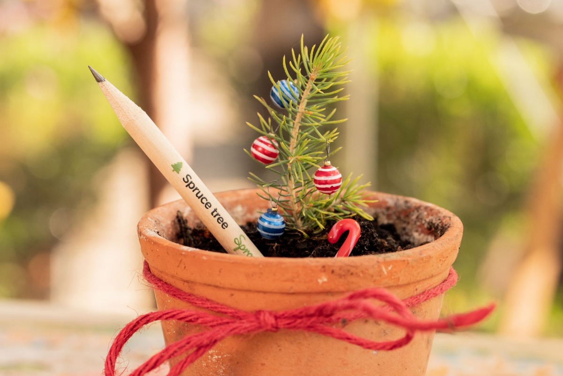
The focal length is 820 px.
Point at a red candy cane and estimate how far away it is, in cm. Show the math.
Position in the image: (349, 239)
Endpoints: (340, 256), (349, 218)
Size in pixels = √((349 − 340)² + (256 − 218)²) = 39 px
Actual size ≈ 1.2 cm
Depth = focal length × actual size / size in pixels = 820 × 1.2 / 39 = 25.2 cm
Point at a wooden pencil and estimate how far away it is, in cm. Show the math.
Position in the image: (178, 172)
Endpoints: (88, 65), (255, 256)
Size in pixels = √((255 − 88)² + (256 − 65)²) = 254 px
Actual size ≈ 7.3 cm
Depth = focal length × actual size / size in pixels = 820 × 7.3 / 254 = 23.6 cm
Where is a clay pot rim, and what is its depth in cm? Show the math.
Position in the image: (323, 263)
Endpoints: (140, 236), (455, 252)
Size in pixels = √((455 − 140)² + (252 − 236)²) = 315 px
Actual size ≈ 8.5 cm
Depth = focal length × actual size / size in pixels = 820 × 8.5 / 315 = 22.1 cm
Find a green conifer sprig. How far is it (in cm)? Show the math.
Position in the image: (309, 142)
Endpoints: (302, 37), (307, 235)
Size in pixels = √((307 − 302)² + (235 − 37)²) = 198 px
Actual size ≈ 6.2 cm
Depth = focal length × actual size / size in pixels = 820 × 6.2 / 198 = 25.7 cm
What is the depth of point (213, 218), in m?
0.241
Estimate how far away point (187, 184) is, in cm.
23.7
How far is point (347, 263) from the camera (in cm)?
21.2
